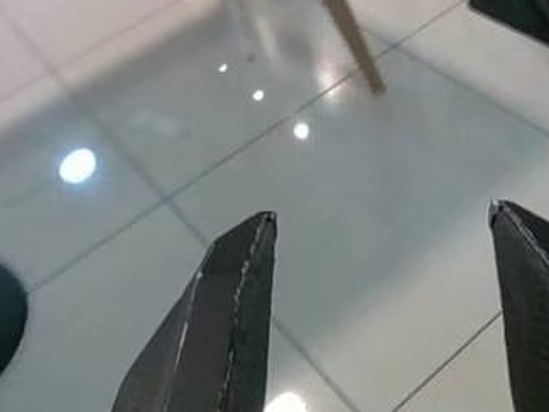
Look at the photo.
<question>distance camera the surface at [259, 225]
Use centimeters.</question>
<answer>11.0 cm</answer>
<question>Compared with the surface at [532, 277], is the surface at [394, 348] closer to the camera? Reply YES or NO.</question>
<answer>NO</answer>
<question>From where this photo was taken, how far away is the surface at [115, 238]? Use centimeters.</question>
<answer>120.8 cm</answer>
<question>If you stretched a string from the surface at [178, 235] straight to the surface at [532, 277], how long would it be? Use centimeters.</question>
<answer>110.0 cm</answer>
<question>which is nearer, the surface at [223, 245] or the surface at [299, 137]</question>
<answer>the surface at [223, 245]</answer>
